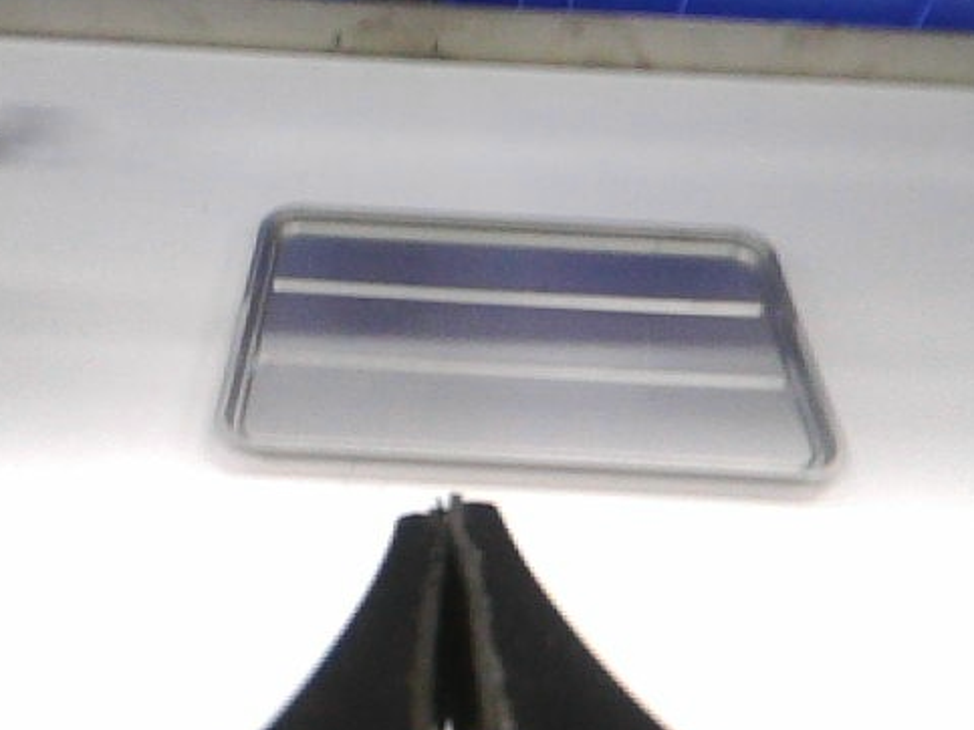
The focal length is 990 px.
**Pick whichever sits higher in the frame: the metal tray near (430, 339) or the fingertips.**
the metal tray near (430, 339)

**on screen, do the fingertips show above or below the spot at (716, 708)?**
above

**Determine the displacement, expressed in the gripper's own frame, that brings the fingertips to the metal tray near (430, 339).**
left: 0.2 inches; down: 3.4 inches; forward: 11.2 inches

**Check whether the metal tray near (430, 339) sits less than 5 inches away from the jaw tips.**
no

